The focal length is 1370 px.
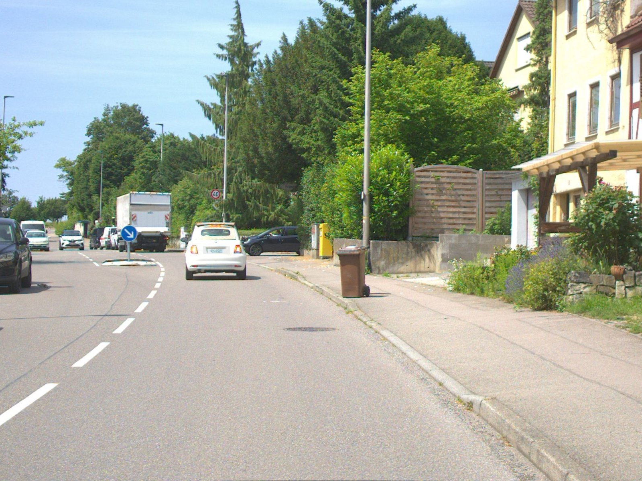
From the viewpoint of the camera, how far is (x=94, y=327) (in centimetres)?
1983

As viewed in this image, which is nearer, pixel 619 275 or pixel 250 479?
pixel 250 479

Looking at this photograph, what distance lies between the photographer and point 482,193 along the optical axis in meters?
37.0

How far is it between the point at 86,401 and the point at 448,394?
124 inches

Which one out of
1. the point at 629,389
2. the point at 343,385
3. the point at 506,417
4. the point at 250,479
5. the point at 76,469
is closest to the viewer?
the point at 250,479

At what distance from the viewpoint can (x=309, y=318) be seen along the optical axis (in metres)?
21.7

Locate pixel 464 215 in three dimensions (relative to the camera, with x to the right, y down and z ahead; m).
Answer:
(3.87, -0.67, 37.00)

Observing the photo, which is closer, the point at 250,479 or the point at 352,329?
the point at 250,479

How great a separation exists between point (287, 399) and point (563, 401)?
2480mm

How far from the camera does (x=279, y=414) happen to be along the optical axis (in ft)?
35.7

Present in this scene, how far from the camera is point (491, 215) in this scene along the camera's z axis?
37.0 m

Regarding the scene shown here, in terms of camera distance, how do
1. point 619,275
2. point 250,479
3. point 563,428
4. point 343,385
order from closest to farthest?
point 250,479, point 563,428, point 343,385, point 619,275

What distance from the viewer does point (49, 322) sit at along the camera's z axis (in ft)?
68.5

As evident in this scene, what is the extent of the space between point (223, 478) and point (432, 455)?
5.02 ft

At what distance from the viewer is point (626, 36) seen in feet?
91.0

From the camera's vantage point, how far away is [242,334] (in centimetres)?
1857

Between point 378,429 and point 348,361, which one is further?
point 348,361

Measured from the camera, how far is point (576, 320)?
17478mm

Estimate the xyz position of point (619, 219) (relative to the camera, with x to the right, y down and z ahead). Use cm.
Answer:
(413, -28, 1899)

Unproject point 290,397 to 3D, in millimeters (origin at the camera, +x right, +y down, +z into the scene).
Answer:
(-266, 1363, 12049)

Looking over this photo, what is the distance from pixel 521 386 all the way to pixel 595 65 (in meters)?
19.3

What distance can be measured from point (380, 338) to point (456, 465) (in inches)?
368

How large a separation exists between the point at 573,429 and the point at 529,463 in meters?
0.64
